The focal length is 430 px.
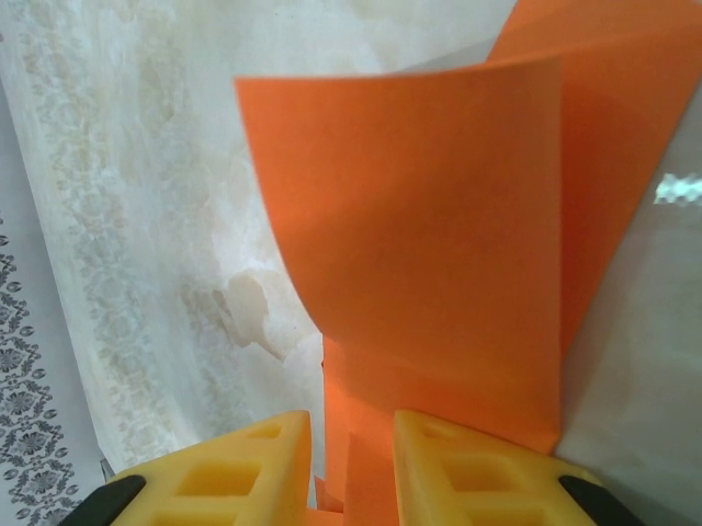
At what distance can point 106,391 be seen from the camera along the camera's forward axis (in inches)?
16.30

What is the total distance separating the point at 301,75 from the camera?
0.096m

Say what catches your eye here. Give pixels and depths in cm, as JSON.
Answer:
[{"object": "orange paper", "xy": [439, 241], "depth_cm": 7.2}]

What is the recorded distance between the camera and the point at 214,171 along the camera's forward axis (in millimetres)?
138

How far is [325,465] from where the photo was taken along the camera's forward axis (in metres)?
0.123

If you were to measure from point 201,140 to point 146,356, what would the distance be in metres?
0.171

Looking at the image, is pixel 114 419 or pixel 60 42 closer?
pixel 60 42

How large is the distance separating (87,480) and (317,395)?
2.162ft

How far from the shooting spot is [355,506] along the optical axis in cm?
11.4

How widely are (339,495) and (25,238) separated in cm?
58.6

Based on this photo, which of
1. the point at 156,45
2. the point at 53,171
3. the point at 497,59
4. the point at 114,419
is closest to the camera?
the point at 497,59

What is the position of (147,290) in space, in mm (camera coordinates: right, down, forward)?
(-108, 12, 227)

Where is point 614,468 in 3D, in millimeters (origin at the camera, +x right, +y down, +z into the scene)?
(39, 30, 63)

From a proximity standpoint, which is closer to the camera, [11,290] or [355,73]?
[355,73]

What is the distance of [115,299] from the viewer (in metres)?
0.291

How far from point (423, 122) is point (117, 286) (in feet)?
0.877

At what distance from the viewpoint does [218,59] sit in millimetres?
121

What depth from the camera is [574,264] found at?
0.061 m
